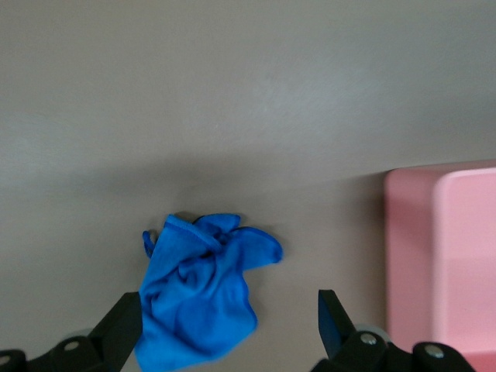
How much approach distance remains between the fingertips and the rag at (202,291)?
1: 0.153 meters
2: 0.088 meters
2
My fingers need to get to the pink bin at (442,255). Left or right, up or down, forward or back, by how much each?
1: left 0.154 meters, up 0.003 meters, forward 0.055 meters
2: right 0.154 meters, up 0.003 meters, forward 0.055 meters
2
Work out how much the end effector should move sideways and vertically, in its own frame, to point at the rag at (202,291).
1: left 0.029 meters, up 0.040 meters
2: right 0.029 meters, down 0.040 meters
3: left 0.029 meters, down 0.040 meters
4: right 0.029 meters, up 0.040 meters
3
